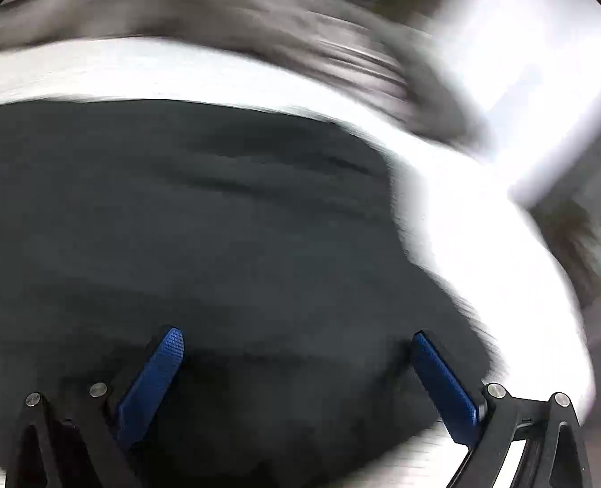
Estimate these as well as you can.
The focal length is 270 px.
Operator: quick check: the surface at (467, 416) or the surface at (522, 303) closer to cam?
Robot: surface at (467, 416)
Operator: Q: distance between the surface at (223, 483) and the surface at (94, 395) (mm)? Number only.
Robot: 61
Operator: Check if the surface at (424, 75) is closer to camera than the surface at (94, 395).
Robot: No
